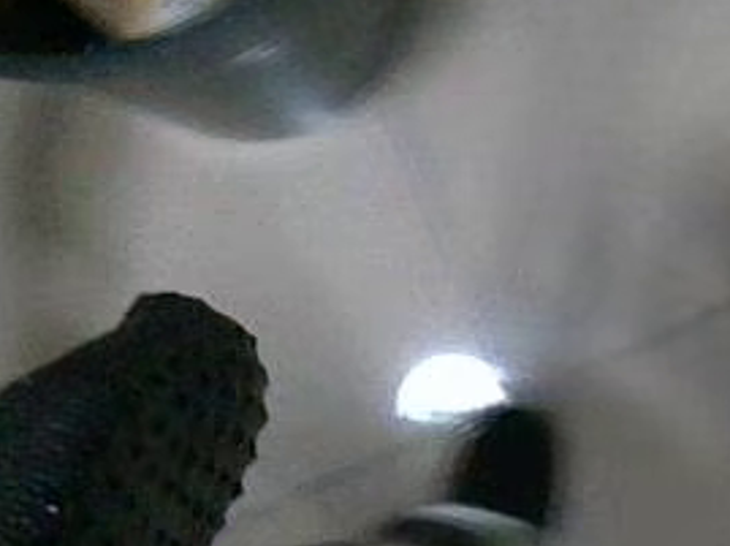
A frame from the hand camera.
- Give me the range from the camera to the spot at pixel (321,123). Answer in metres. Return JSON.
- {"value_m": 0.628}
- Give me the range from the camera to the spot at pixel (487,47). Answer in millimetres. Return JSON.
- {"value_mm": 618}
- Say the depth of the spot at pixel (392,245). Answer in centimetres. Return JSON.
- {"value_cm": 62.8}
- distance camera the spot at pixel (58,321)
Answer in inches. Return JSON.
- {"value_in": 26.1}
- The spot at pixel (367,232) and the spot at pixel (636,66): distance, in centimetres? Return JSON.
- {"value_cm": 18.1}
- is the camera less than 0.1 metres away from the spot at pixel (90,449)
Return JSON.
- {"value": true}
